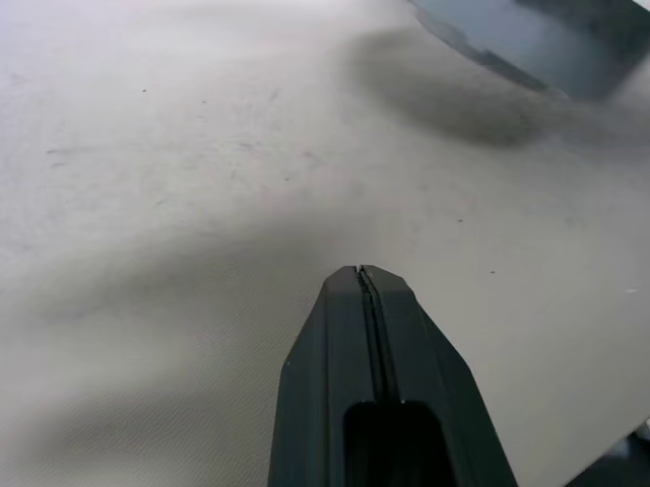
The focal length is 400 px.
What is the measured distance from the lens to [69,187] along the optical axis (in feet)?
0.443

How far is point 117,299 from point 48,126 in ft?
0.293

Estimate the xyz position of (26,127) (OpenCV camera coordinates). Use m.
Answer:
(-0.115, -0.045, 0.152)

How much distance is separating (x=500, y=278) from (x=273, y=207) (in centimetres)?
7.7

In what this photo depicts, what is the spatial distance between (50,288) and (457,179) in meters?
0.139

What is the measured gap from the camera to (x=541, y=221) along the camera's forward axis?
0.140 metres

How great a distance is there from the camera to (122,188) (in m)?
0.136

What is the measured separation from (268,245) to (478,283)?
2.61 inches

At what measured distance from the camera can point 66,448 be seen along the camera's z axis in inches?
3.49

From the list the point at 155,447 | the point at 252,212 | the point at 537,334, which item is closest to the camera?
the point at 155,447

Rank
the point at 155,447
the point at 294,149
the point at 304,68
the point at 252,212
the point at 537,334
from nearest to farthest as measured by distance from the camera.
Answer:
the point at 155,447 < the point at 537,334 < the point at 252,212 < the point at 294,149 < the point at 304,68

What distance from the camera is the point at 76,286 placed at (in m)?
0.113

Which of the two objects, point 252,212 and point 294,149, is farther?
point 294,149

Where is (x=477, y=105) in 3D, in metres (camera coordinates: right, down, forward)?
(0.070, -0.064, 0.181)

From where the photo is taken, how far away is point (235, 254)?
123 mm

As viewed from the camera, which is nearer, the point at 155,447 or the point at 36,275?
the point at 155,447

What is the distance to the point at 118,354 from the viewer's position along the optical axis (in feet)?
0.334

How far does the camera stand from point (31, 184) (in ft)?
0.441

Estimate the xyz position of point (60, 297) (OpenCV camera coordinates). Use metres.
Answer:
(-0.074, 0.015, 0.110)

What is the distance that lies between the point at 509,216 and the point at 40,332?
14.9 centimetres

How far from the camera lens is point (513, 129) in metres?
0.172

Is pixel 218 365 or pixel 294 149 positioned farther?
pixel 294 149

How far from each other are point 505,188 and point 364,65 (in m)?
0.094
